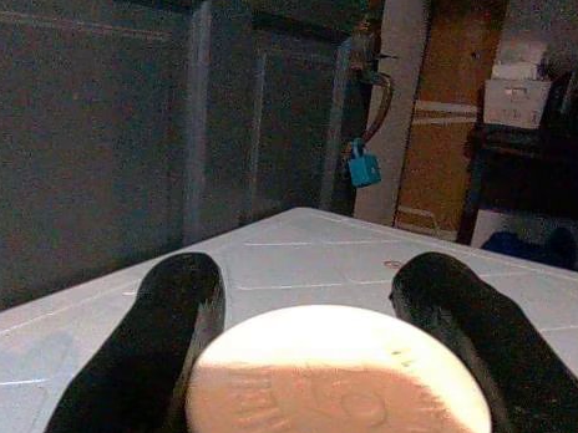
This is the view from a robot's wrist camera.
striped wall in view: no
